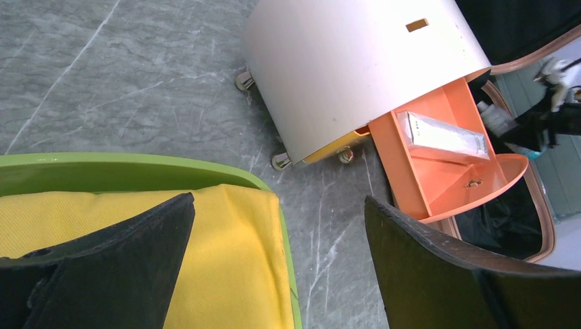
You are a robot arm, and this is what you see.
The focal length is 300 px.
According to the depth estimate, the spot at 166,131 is 35.1 centimeters from the camera.
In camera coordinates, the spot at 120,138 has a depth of 32.1 centimeters.
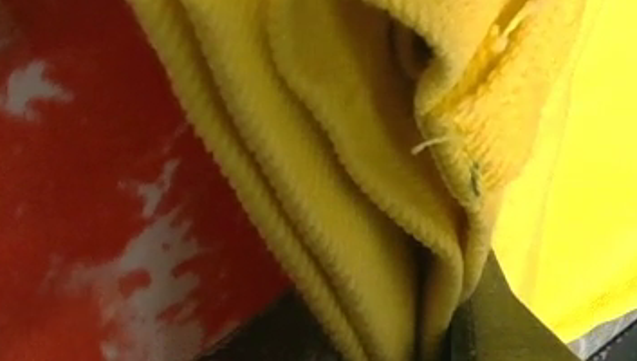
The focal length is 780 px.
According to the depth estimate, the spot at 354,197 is 9.9 centimeters from the camera.
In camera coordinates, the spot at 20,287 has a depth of 18.8 centimeters.
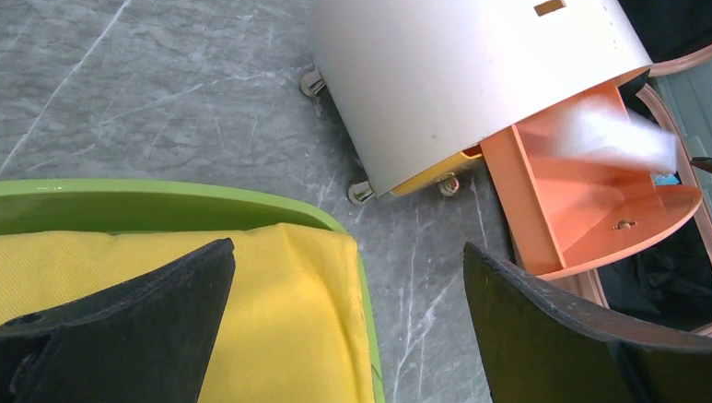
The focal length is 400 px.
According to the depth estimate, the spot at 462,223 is 49.7 centimeters from the camera.
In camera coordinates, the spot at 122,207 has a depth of 24.9 centimeters.
